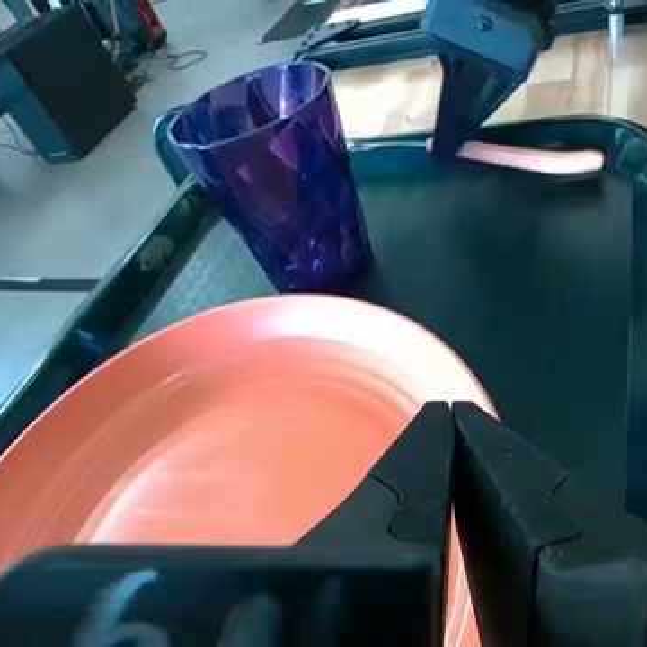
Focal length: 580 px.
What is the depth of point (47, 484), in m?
0.263
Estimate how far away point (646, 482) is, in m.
0.213
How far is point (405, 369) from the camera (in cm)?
25.5
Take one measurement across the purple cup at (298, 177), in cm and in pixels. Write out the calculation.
Actual size ≈ 7.2 cm
Opposite edges: (212, 197), (349, 166)
Apparent size = √((349 − 212)² + (197 − 166)²) = 140 px
